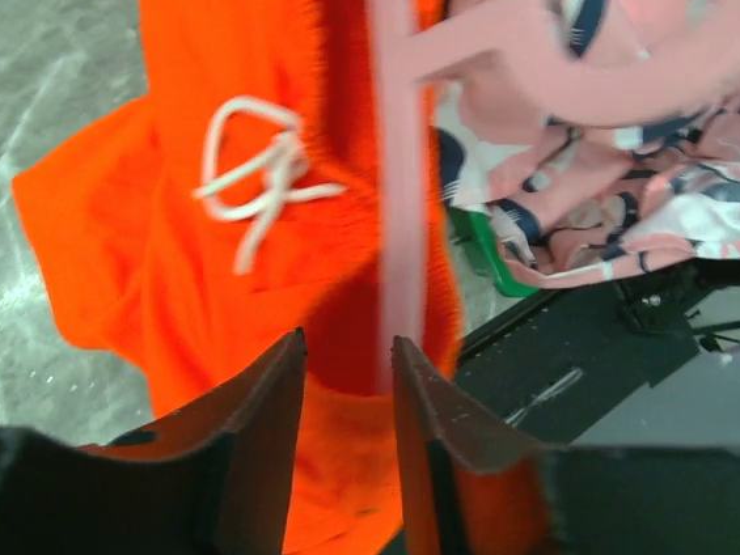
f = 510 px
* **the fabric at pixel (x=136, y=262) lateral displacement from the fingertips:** Left: 15.0 centimetres
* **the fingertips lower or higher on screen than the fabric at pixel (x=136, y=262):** Lower
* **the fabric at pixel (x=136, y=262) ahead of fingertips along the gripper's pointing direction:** 14.5 centimetres
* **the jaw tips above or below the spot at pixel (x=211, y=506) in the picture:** Above
